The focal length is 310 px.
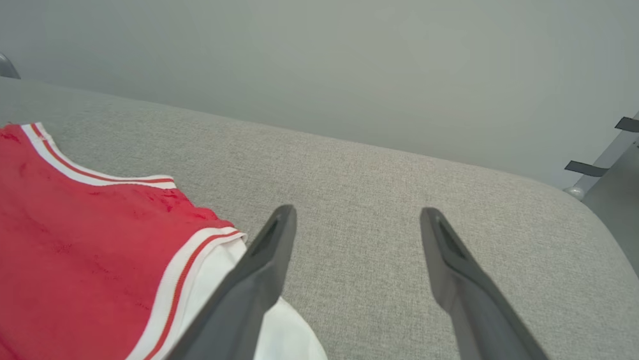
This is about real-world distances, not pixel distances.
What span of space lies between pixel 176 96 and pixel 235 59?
0.560 ft

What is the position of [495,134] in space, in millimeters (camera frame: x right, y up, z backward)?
(289, 75, -491)

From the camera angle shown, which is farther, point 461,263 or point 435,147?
point 435,147

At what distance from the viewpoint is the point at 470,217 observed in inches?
11.15

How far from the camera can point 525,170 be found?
1.704 feet

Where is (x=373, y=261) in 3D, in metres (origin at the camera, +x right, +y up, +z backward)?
(0.041, -0.062, -0.235)

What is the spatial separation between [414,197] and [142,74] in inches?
22.40

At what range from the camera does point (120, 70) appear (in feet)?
2.040

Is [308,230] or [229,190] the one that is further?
[229,190]

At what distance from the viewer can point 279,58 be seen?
0.511 metres

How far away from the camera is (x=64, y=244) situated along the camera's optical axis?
222 millimetres

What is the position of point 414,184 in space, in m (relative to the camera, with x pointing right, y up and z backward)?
(0.097, -0.005, -0.313)

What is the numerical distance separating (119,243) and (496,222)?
0.309m

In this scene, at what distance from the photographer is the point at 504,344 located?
0.059 metres

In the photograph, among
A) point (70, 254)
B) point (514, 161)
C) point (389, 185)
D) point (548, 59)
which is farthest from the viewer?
point (514, 161)

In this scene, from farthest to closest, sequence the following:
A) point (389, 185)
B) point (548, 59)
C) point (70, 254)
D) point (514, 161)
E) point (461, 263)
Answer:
point (514, 161) > point (548, 59) > point (389, 185) > point (70, 254) > point (461, 263)

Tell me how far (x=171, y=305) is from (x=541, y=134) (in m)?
0.542

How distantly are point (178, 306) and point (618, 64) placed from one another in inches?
22.20

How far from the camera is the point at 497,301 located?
6.7cm

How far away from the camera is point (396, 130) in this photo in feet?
1.770

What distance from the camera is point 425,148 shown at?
547mm

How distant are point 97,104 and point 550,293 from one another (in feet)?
1.611

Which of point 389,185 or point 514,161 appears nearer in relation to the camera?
point 389,185
